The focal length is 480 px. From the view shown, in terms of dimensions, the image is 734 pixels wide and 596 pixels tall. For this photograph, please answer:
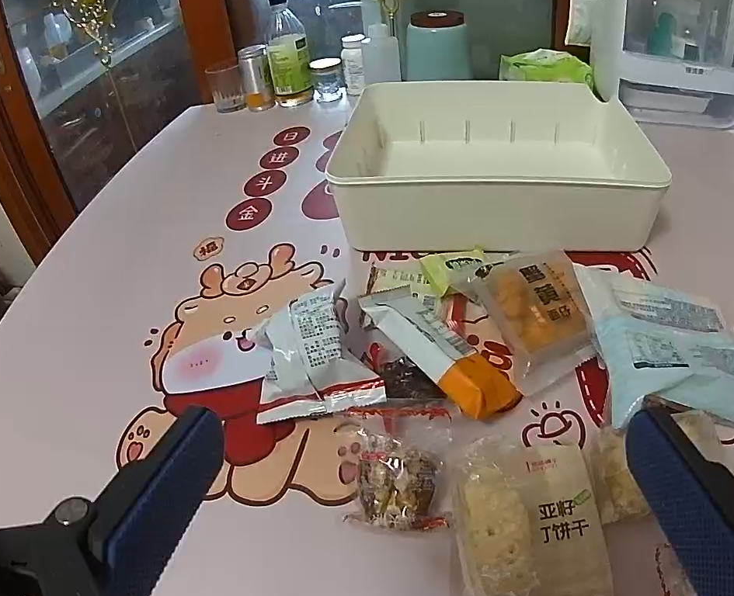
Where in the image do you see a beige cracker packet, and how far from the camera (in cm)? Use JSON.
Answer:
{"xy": [548, 533], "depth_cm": 23.9}

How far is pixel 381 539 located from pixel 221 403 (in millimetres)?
164

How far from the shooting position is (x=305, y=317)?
0.334 m

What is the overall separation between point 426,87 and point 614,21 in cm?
30.3

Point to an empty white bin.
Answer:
[495, 168]

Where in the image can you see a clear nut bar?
(398, 479)

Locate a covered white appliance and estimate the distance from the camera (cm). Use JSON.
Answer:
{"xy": [673, 36], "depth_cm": 51.0}

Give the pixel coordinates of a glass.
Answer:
[226, 87]

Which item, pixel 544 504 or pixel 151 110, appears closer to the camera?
pixel 544 504

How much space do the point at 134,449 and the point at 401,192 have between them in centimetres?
30.6

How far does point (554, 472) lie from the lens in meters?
0.266

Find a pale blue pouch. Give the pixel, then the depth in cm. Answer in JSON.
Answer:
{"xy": [676, 362], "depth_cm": 25.8}

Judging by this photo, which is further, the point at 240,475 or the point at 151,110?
the point at 151,110

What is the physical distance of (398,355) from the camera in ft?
1.140

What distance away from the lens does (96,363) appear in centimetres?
40.3

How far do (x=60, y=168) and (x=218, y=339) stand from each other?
42.17 inches

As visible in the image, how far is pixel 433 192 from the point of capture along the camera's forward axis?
1.289 ft

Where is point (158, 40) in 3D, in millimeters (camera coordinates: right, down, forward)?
(-456, -531, 836)

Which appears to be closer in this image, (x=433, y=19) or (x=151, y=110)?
(x=433, y=19)

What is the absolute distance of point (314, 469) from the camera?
30.9 centimetres

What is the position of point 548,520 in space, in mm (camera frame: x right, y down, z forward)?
(103, 133, 245)

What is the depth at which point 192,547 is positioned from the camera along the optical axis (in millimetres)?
274

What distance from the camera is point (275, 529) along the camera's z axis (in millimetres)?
281
